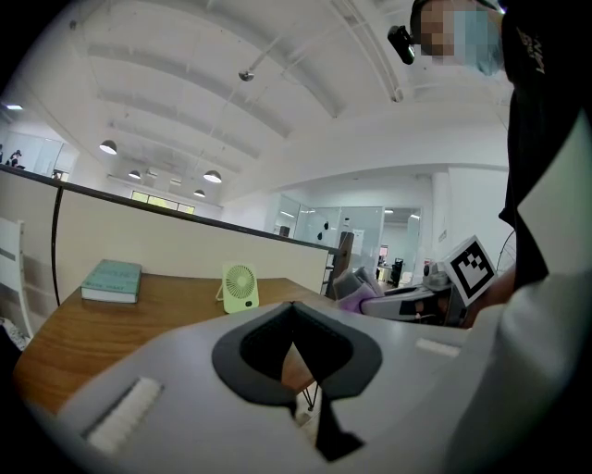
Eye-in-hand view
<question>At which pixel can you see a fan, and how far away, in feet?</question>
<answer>(240, 287), 1.4 feet</answer>
